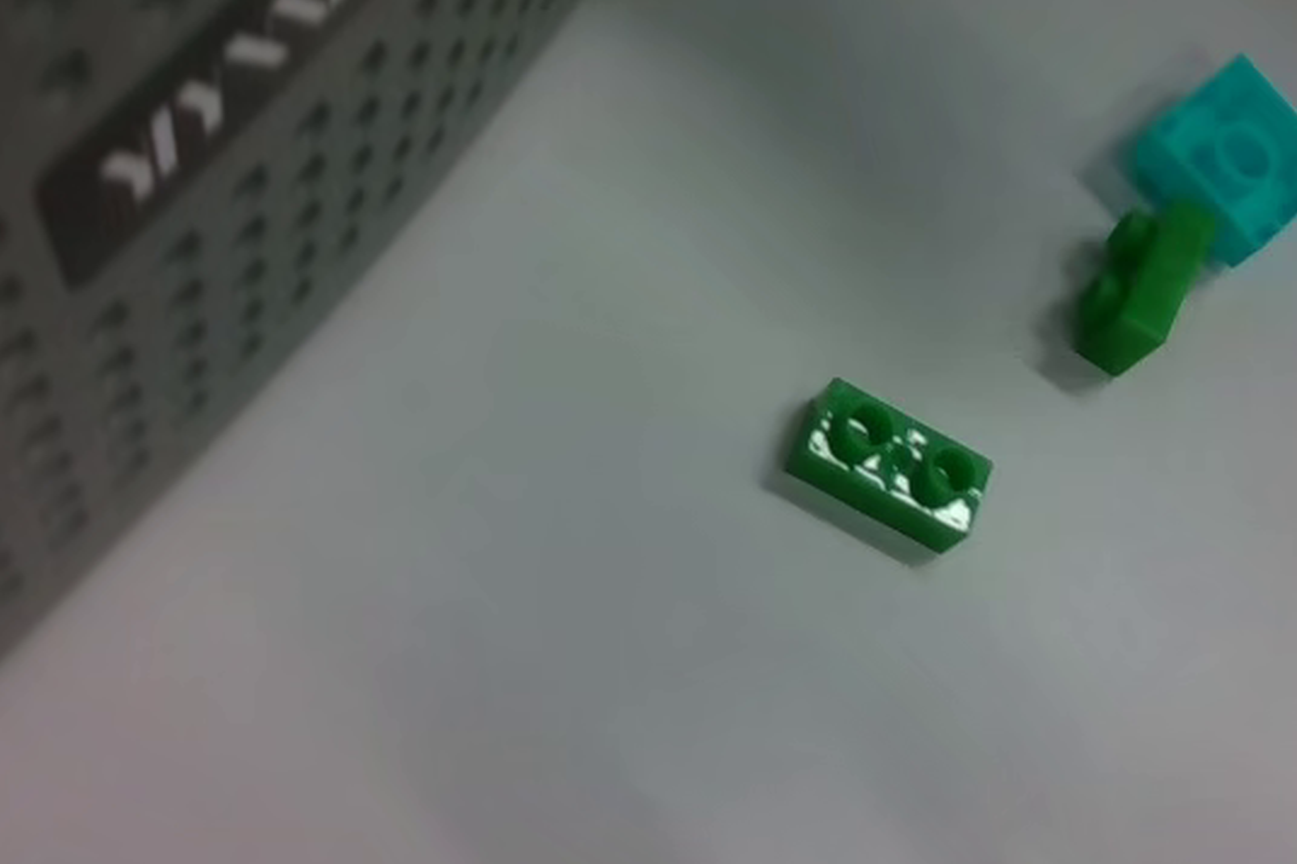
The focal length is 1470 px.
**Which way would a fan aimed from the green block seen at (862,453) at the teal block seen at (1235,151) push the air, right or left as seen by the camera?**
Right.

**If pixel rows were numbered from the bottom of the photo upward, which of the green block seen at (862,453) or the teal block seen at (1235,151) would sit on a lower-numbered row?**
The green block.

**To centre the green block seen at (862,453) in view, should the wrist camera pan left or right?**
Right.

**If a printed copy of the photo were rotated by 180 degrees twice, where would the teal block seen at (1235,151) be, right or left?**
Right.

